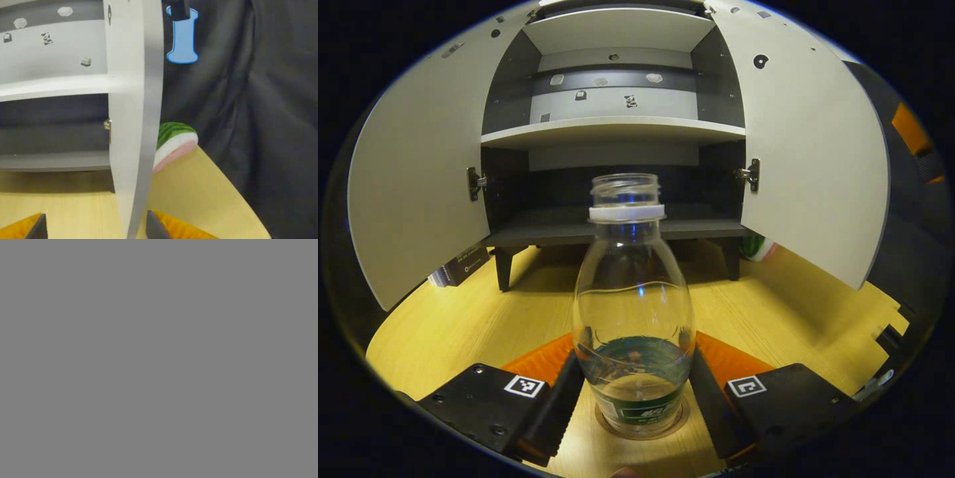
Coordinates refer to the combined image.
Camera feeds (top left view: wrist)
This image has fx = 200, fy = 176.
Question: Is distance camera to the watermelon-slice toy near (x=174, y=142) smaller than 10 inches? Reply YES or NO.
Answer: NO.

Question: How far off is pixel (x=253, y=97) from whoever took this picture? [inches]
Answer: 33.0 inches or so.

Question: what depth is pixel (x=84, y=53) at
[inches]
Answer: Estimated at 21.1 inches.

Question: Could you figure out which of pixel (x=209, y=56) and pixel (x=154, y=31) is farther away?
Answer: My answer is pixel (x=209, y=56).

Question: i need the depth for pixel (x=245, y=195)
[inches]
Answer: Close to 38.3 inches.

